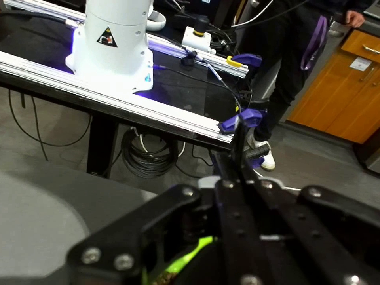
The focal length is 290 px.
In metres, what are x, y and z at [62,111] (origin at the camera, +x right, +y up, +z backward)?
(-0.715, 0.174, -1.602)

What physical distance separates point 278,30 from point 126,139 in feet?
3.88

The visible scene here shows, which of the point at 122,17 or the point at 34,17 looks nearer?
the point at 122,17

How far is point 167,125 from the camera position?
1.883 ft

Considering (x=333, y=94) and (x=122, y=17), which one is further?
(x=333, y=94)

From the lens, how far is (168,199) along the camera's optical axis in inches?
4.46

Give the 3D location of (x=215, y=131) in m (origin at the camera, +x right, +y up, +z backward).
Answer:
(0.049, 0.021, -0.569)

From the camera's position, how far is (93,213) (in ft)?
1.02

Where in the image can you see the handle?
[247,120]

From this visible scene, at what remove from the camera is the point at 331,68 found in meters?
1.98

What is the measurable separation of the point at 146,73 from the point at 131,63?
5.9 centimetres

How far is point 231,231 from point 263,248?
11mm

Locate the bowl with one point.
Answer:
[185, 257]

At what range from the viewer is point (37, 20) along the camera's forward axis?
68.3 centimetres

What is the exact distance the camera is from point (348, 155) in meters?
2.41

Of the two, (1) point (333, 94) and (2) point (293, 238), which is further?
(1) point (333, 94)

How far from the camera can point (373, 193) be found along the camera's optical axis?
216.9 cm

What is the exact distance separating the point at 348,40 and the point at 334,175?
94.3cm

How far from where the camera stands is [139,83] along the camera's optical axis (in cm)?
59.9
